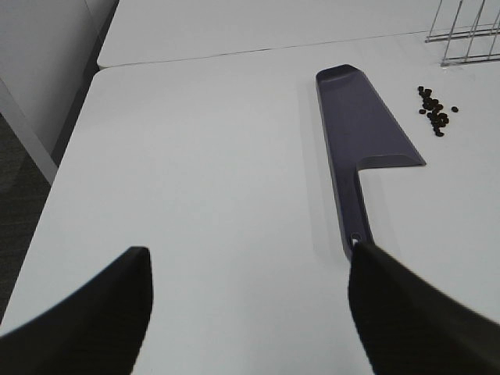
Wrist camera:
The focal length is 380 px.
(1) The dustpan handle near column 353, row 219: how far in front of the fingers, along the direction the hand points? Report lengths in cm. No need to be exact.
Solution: 28 centimetres
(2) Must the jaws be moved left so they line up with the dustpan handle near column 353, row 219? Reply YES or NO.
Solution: NO
